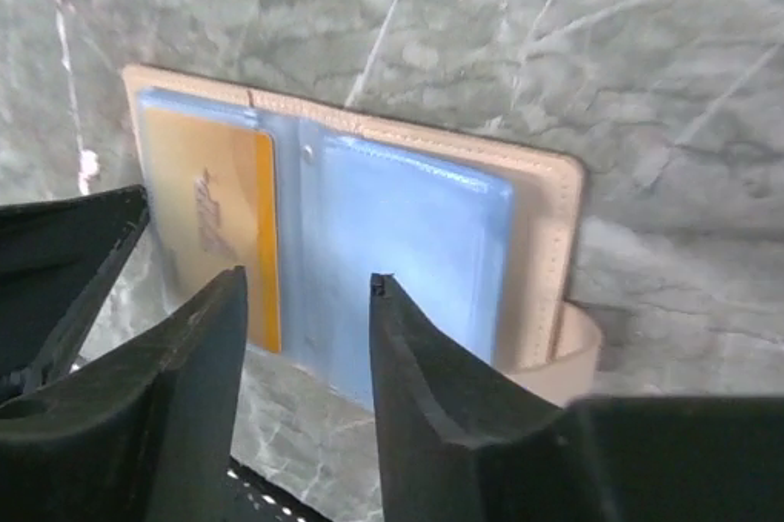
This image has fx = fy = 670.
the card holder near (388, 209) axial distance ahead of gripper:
4 centimetres
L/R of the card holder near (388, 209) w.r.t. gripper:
right
